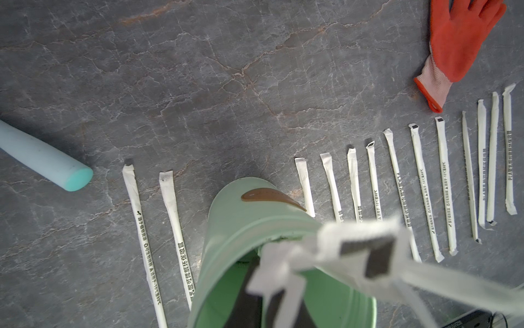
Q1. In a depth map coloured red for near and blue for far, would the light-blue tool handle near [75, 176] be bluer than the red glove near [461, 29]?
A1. no

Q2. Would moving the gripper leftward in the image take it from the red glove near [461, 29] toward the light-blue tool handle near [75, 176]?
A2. yes

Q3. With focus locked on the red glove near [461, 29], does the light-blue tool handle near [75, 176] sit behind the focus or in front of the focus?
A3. in front of the focus

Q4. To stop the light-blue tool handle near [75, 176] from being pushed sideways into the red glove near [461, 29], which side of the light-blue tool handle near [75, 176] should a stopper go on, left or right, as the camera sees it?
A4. right

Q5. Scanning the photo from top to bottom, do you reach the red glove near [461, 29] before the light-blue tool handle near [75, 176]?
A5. yes

